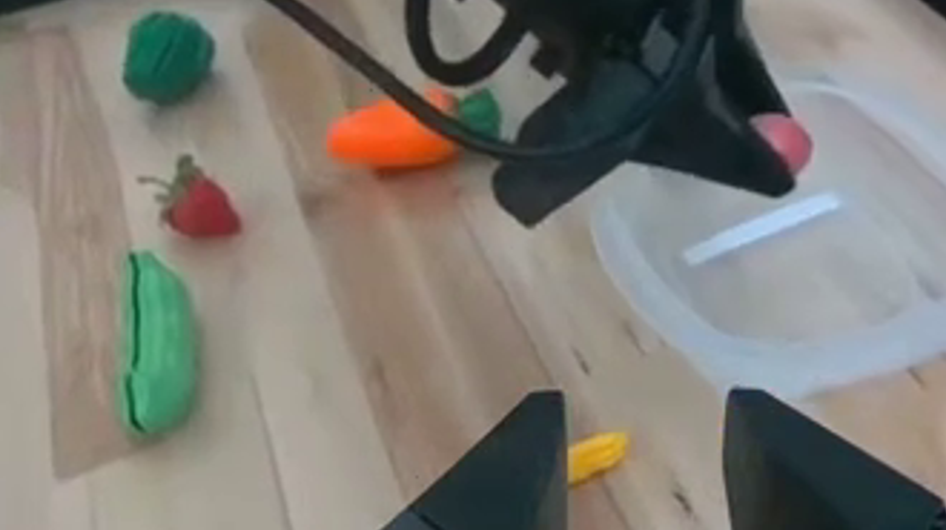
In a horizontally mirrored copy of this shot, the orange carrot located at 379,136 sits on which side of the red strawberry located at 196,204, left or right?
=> Left.
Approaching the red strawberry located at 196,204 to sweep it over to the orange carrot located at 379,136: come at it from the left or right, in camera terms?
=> Left.
